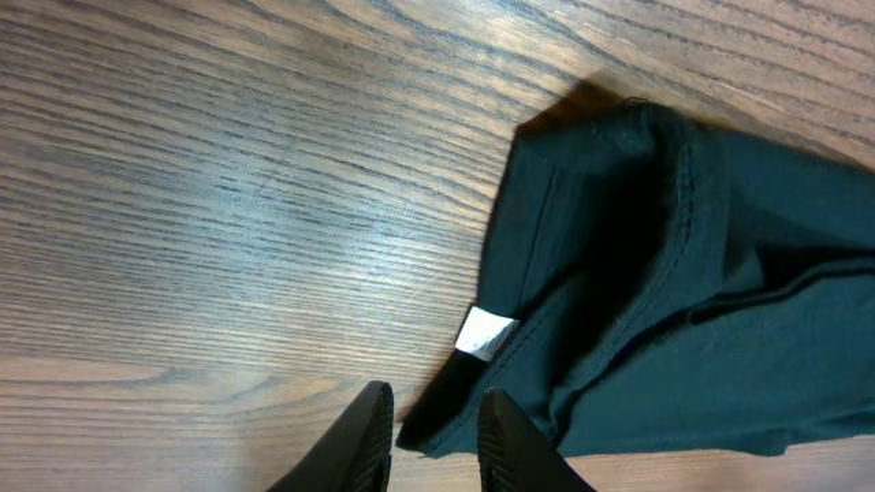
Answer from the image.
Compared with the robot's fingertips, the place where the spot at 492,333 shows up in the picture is higher.
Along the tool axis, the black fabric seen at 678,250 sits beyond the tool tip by 6 centimetres.
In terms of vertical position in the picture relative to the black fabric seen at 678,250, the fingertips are further down.
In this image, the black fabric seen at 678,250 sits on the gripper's right.
